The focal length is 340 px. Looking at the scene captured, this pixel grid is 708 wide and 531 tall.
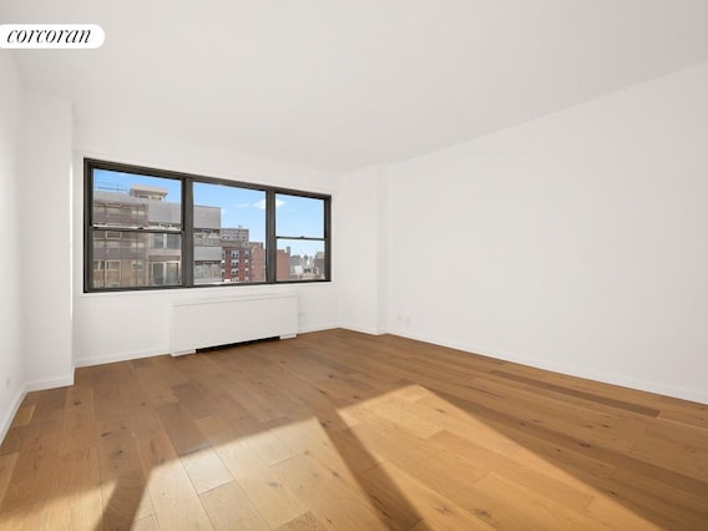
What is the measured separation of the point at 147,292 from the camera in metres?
4.20

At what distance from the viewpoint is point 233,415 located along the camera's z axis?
2587mm

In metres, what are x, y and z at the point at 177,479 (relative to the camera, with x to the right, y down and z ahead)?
(-0.93, 1.13, 1.82)

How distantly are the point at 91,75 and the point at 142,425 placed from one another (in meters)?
2.85

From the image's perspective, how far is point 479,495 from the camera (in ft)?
5.39

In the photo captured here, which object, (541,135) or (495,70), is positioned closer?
(495,70)

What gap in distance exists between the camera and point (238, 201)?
5.08 m

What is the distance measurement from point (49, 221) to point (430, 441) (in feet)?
12.4

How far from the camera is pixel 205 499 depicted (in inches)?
65.7

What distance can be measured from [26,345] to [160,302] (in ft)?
4.27

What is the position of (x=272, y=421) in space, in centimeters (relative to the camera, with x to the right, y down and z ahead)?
(-59, 113, 247)

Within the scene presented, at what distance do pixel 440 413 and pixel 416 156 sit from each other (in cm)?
370

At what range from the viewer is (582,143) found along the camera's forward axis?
3.28 metres

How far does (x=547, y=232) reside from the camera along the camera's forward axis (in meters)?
3.56

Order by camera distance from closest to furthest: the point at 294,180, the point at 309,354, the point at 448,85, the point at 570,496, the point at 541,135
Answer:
the point at 570,496 → the point at 448,85 → the point at 541,135 → the point at 309,354 → the point at 294,180

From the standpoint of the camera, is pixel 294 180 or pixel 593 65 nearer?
pixel 593 65

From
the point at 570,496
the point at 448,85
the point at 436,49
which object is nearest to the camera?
the point at 570,496

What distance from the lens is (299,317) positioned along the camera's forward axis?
218 inches

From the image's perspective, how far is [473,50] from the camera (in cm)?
246

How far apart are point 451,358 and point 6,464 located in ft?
12.3

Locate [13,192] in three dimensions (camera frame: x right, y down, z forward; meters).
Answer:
(-2.67, -0.57, 2.77)

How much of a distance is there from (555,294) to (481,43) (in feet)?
8.30

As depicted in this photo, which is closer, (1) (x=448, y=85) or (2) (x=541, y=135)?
(1) (x=448, y=85)
